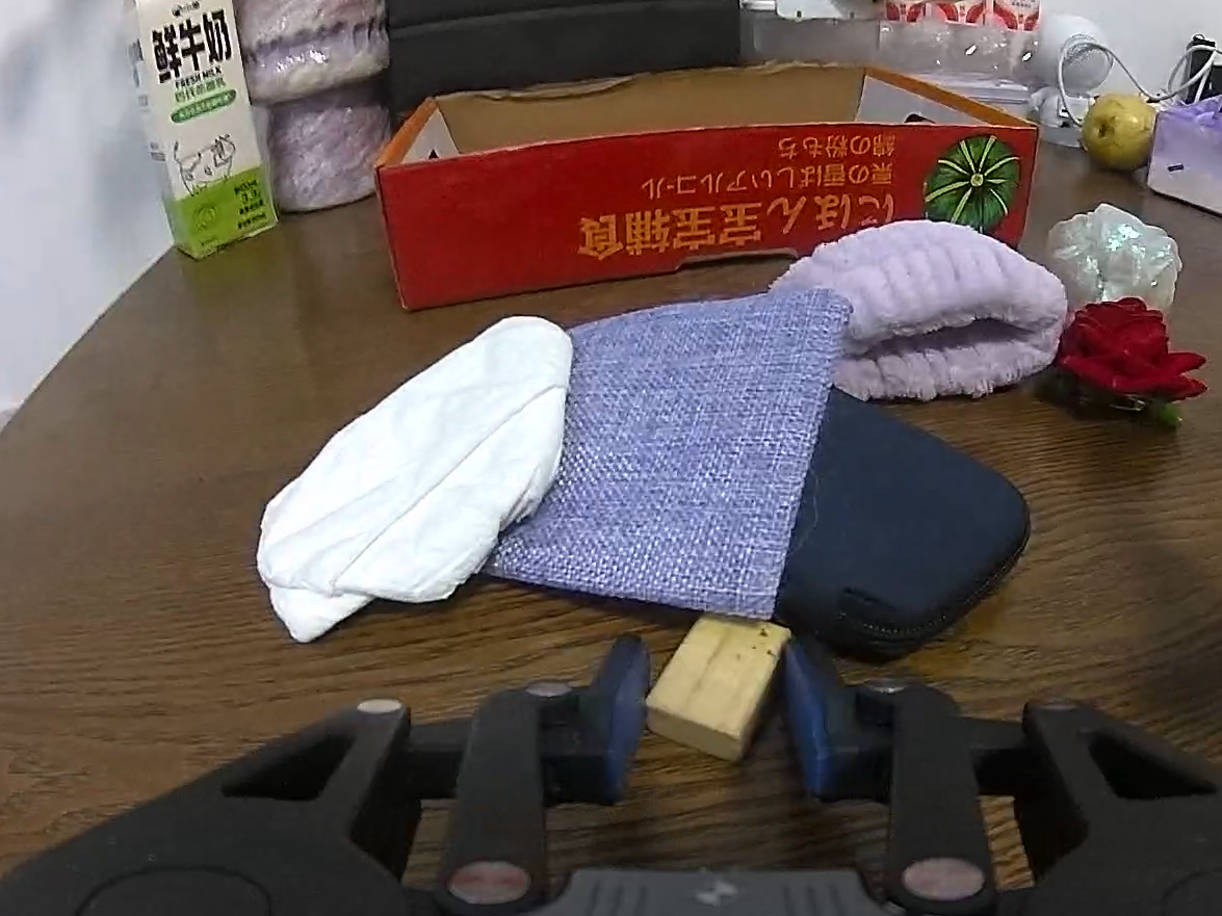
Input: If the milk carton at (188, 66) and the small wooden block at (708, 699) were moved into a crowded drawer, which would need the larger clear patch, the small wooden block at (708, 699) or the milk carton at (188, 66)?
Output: The milk carton
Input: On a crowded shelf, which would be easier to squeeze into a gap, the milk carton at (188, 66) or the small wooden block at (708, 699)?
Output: The small wooden block
